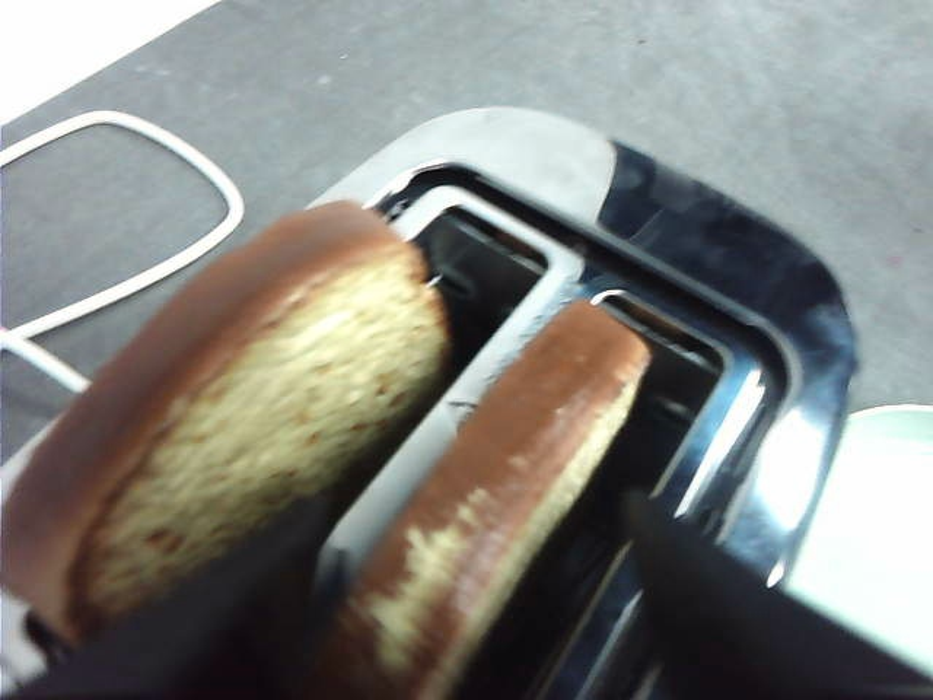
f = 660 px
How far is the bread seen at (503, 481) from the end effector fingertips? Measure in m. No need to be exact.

roughly 0.02 m

